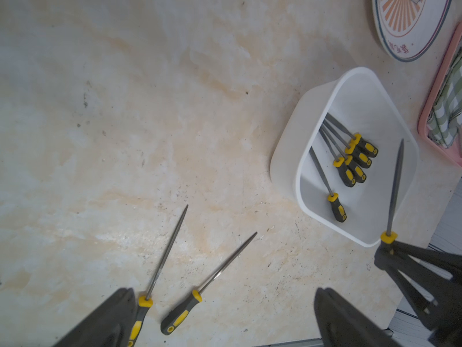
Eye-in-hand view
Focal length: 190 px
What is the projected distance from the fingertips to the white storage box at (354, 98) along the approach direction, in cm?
20.6

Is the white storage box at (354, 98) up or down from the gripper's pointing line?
up

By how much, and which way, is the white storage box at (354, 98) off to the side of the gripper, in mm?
177 right

